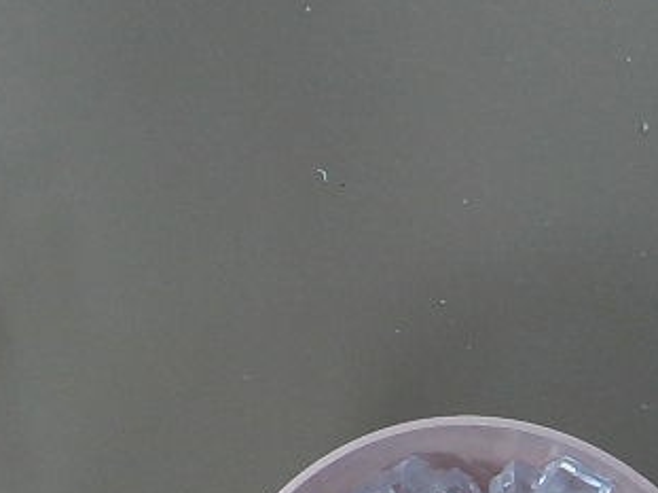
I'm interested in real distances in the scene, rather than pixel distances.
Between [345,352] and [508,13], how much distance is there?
184 mm

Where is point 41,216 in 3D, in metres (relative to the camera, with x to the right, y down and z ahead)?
(-0.142, -0.014, 0.485)

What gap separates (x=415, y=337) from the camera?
457 mm

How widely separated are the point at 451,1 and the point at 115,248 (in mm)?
205

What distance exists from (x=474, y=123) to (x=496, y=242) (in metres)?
0.059

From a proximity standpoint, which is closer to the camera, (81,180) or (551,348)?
(551,348)

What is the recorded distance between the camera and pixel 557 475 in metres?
0.369

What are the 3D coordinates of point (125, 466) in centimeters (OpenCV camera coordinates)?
(-9.5, 10.3, 45.3)

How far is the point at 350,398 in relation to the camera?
45.3 centimetres

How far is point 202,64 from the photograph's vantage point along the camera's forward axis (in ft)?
1.633

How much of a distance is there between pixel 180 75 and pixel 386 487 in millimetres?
234

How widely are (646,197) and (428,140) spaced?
10.5cm

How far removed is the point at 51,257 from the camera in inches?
18.88

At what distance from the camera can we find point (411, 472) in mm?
383

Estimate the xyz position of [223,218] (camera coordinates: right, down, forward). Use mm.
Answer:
(-51, -13, 478)

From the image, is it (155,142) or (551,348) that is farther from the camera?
(155,142)

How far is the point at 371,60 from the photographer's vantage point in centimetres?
49.2

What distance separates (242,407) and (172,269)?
7.5 cm

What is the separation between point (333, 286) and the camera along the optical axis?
46.6 centimetres

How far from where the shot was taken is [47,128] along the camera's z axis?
496 mm

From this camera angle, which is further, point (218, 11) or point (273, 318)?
point (218, 11)
